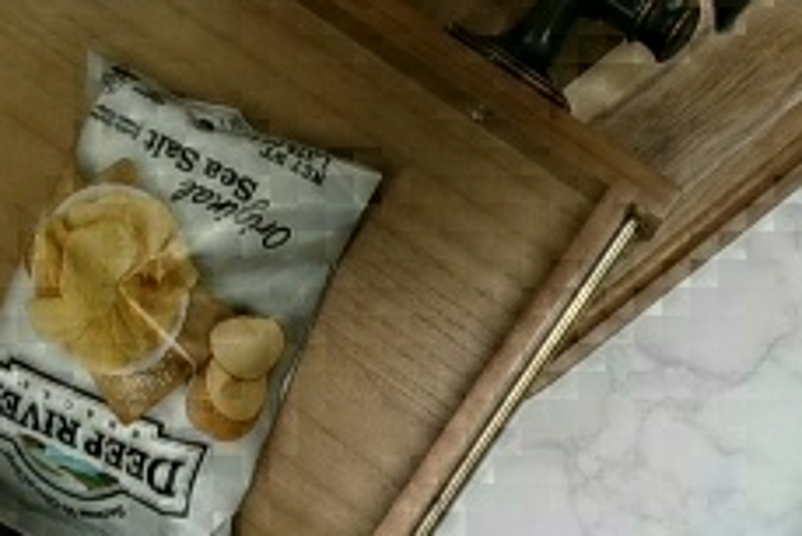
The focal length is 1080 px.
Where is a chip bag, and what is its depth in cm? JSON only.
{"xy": [106, 436], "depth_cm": 39.0}
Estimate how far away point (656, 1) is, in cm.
37.2
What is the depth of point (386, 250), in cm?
42.5
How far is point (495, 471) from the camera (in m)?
0.444
